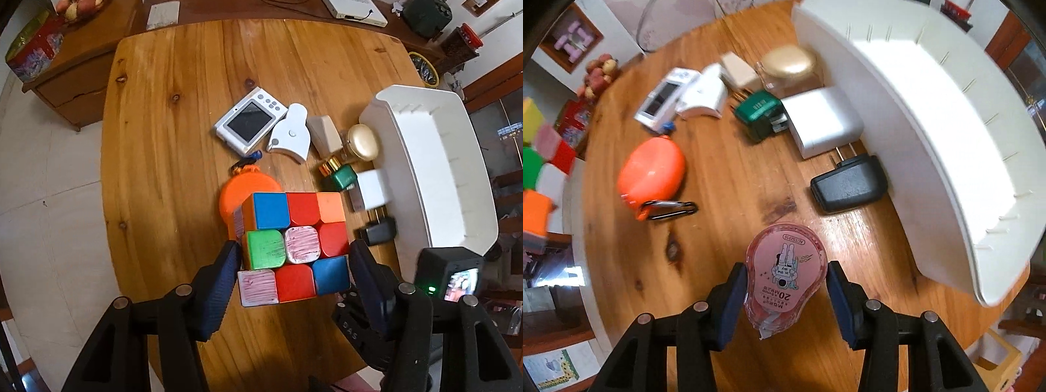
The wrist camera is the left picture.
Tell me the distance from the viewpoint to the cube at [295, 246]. 111mm
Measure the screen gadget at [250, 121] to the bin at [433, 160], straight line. 368mm
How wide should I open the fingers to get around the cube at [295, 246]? 18mm
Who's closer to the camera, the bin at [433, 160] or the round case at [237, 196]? The round case
